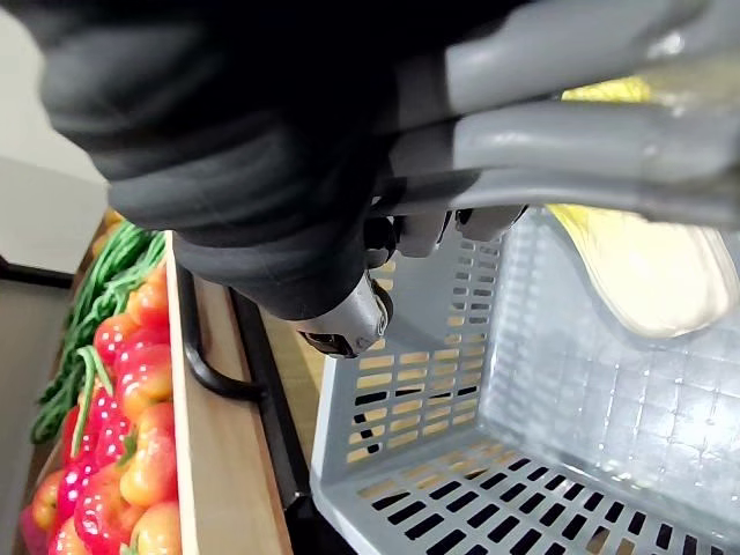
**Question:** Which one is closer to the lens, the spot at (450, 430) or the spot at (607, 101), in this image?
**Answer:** The spot at (607, 101)

